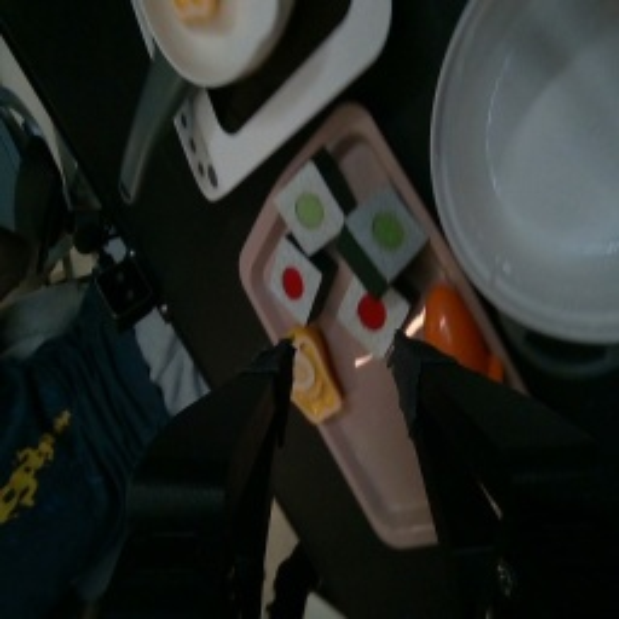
Q: Length of the straight line joining the surface at (371, 484) and the surface at (603, 402)? Answer in a sentence.
A: The actual distance between the surface at (371, 484) and the surface at (603, 402) is close to 16.3 centimetres.
Q: How far off is the surface at (496, 199) from whoever took this picture? Answer in a sentence.
A: Relative to the camera, the surface at (496, 199) sits at a depth of 18.5 centimetres.
Q: How far does the camera sit from the surface at (405, 221)? Answer in a sentence.
A: Measured from the camera, the surface at (405, 221) is 21.2 centimetres away.
Q: From the camera's point of view, is the surface at (371, 484) or the surface at (603, 402) farther away? Answer in a sentence.
A: Looking at the surface at (603, 402) and the surface at (371, 484), the one further back is the surface at (371, 484).
Q: Distance from the surface at (405, 221) to the surface at (496, 199)? Answer in a sentence.
A: Going straight from the surface at (496, 199) to the surface at (405, 221) covers 4.7 centimetres.
